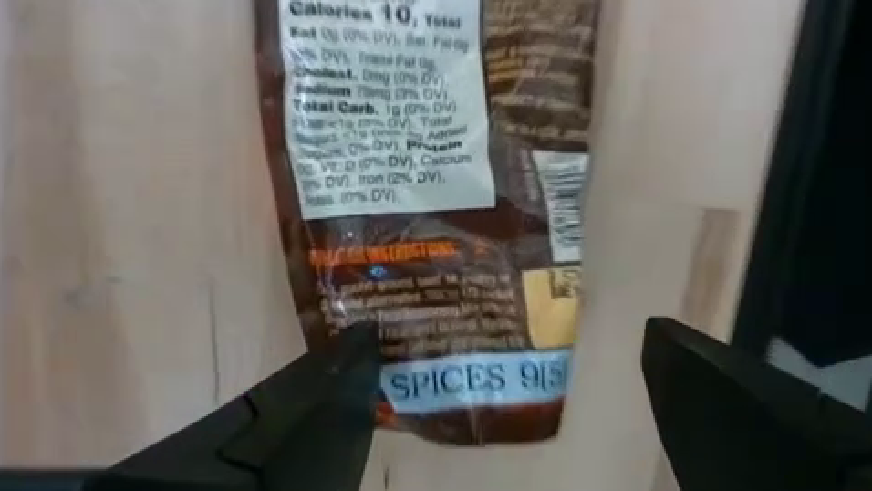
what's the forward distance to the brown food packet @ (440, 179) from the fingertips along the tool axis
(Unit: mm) The forward distance from the fingertips along the gripper's axis to the brown food packet @ (440, 179) is 13 millimetres.
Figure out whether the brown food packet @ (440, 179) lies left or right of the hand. Relative to my fingers, the brown food packet @ (440, 179) is on my left.
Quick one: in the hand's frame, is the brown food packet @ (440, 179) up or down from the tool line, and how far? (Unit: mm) The gripper's vertical error to the brown food packet @ (440, 179), expressed in its own frame, is 27 millimetres up.
